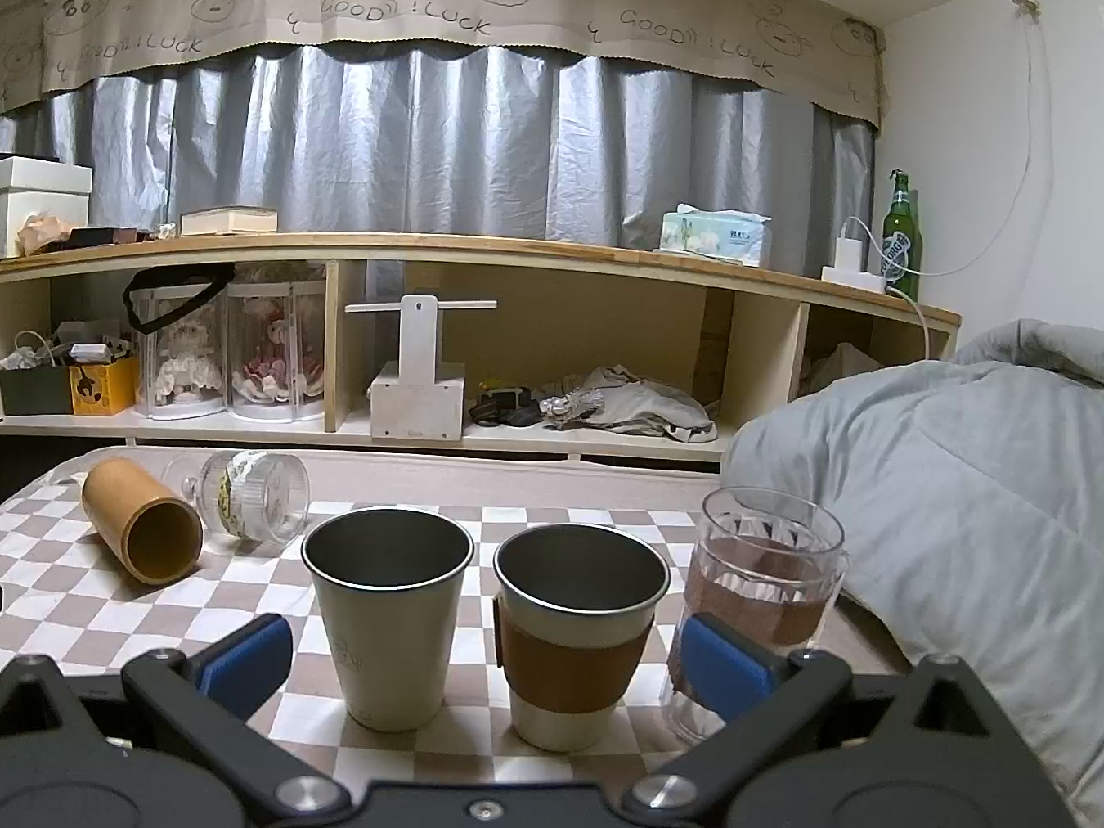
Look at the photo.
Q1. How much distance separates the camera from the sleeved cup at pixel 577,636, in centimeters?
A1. Maybe 25.4 centimeters.

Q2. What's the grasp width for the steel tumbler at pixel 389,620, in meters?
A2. Around 0.066 meters, I'd say.

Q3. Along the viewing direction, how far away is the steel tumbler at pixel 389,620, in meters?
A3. I'd estimate 0.263 meters.

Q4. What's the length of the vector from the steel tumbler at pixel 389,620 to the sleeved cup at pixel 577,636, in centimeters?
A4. They're about 8.3 centimeters apart.

